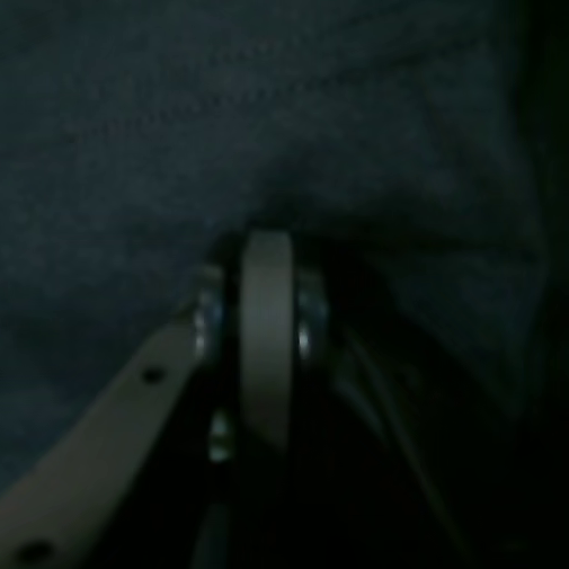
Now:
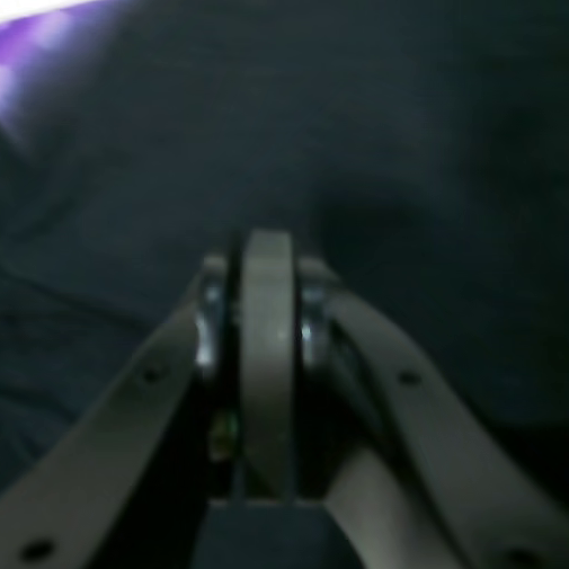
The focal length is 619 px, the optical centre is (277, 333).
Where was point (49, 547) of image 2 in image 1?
on the gripper
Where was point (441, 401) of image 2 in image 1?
on the gripper
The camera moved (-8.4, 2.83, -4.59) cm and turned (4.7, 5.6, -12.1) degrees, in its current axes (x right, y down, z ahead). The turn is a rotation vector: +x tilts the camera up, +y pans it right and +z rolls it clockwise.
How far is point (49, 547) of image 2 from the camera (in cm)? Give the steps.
Match in image 1: it moves with the camera, so can't triangulate
Estimated depth ≈ 5.9 cm
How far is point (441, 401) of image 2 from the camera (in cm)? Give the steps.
Match in image 1: it moves with the camera, so can't triangulate
Estimated depth ≈ 7.9 cm
